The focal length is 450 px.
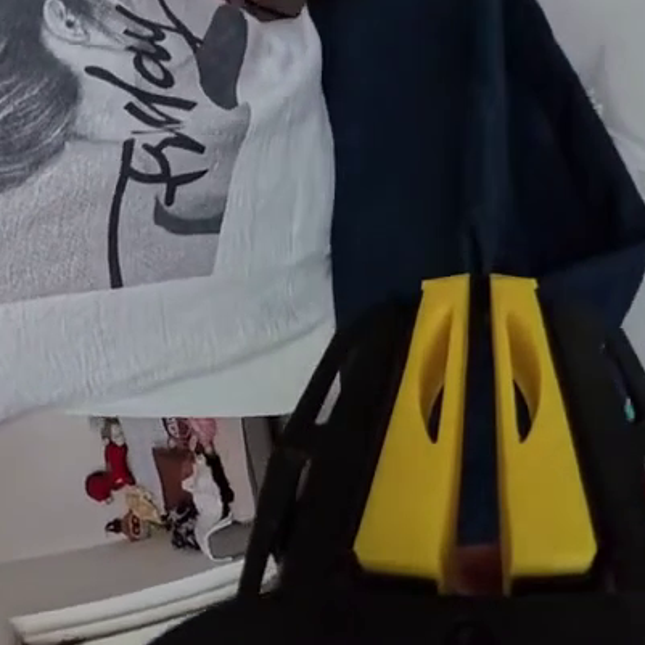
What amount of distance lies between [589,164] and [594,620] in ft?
0.808

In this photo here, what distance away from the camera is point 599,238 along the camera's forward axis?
0.216 meters

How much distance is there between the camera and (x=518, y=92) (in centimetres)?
24.6

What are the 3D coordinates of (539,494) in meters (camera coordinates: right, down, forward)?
(0.032, 0.027, 0.062)

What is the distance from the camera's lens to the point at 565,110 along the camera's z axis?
224 mm

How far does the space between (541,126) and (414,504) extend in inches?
9.98

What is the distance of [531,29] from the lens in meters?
0.232

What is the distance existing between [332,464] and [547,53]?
276mm

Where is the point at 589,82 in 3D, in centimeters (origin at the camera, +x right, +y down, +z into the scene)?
(15.4, -14.8, 21.8)

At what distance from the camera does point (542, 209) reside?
23.9 cm

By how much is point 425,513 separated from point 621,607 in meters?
0.032

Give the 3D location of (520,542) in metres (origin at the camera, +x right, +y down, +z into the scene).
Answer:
(0.027, 0.033, 0.057)

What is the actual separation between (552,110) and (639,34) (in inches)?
2.84

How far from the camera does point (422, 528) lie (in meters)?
0.064

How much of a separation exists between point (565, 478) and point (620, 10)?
28.0 cm

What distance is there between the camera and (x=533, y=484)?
0.209 ft

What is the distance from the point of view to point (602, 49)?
0.205 meters

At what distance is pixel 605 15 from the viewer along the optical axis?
0.198 metres
